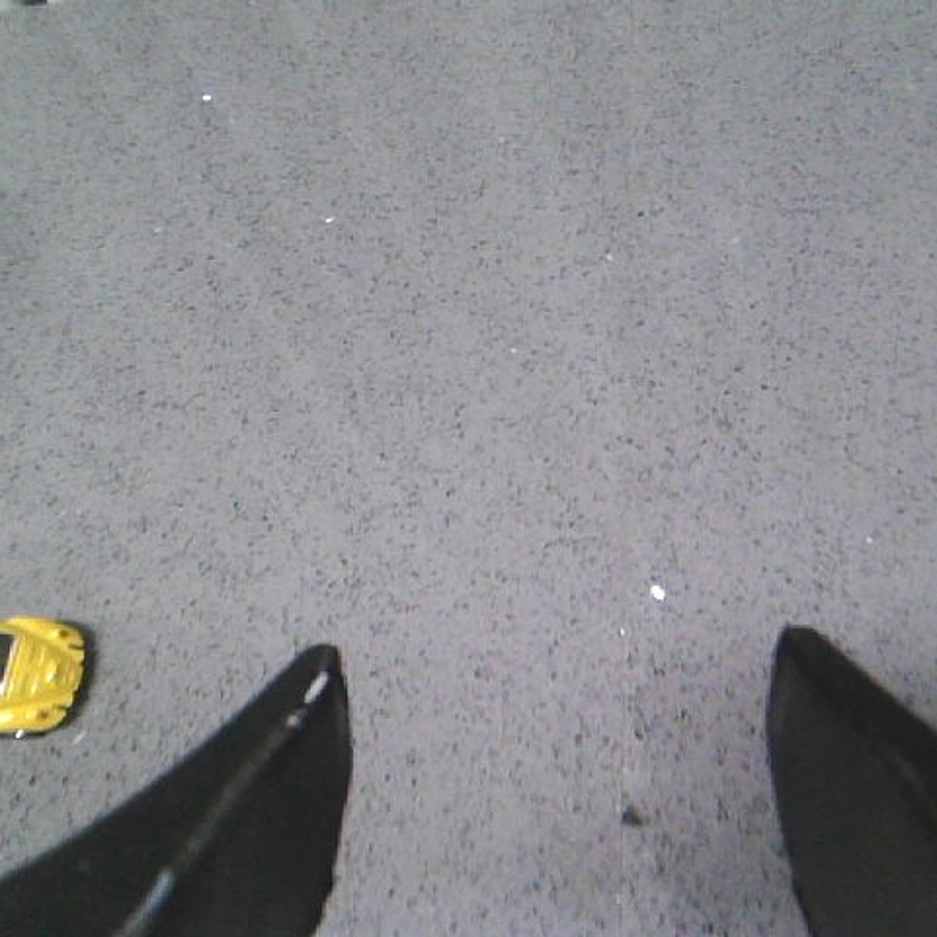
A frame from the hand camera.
Which side would I find the yellow beetle on relative to my fingers, left or right?
left
What's the approach distance from the fingertips to the yellow beetle? Measure in mm. Leave out the unit.
217
